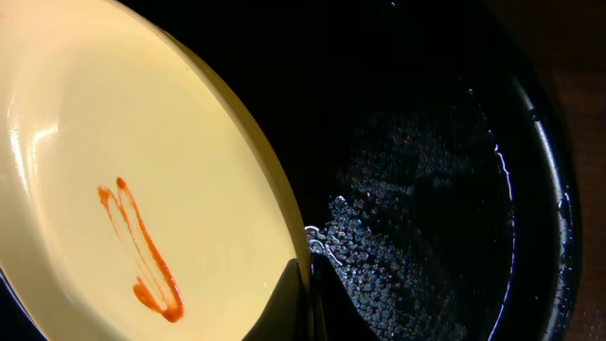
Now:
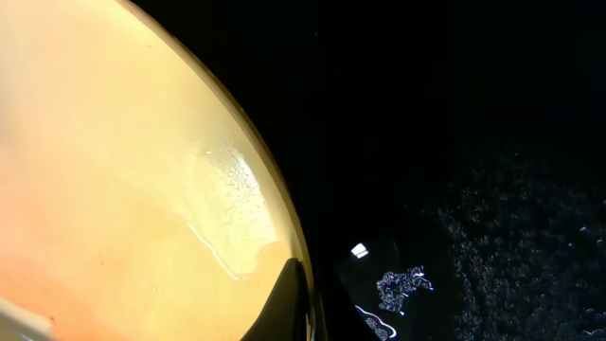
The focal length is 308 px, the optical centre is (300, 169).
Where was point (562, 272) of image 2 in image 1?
[385, 288]
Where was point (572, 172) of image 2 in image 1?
[381, 237]
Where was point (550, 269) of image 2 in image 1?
[379, 286]
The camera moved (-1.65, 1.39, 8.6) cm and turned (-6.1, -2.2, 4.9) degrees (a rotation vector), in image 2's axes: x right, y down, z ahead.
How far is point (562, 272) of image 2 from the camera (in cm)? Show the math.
In image 1: (385, 288)
Lens distortion: small
With the camera's turn undone = (385, 288) rotated by (6.1, 2.2, -4.9) degrees = (403, 245)
Shift in x = 403 − 562 = -159 px
Pixels from centre = 403 − 300 = 103 px
Depth = (focal length × move right − pixels from centre × move ahead) / shift = (308 × (-1.65) − 103 × 8.6) / (-159) = (-508.2 − 885.8) / (-159) = -1394 / (-159) = 8.8 cm
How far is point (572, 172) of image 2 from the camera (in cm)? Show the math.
In image 1: (381, 237)
Lens distortion: small
With the camera's turn undone = (381, 237) rotated by (6.1, 2.2, -4.9) degrees = (396, 196)
Shift in x = 396 − 572 = -176 px
Pixels from centre = 396 − 300 = 96 px
Depth = (focal length × move right − pixels from centre × move ahead) / shift = (308 × (-1.65) − 96 × 8.6) / (-176) = (-508.2 − 825.6) / (-176) = -1333.8 / (-176) = 7.6 cm
